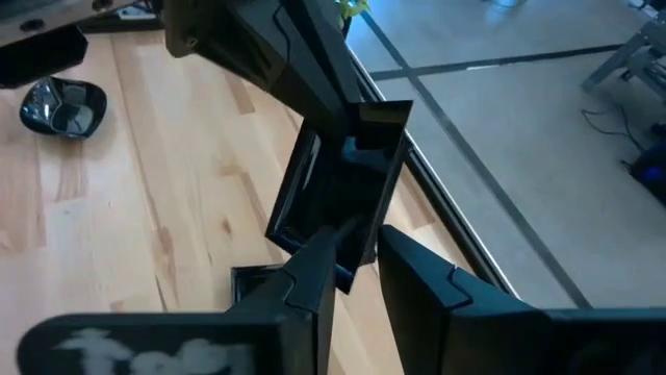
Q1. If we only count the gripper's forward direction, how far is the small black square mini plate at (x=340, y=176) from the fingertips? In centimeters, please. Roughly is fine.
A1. About 3 cm, forward only.

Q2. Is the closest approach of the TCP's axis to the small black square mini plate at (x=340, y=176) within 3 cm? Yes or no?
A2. Yes.

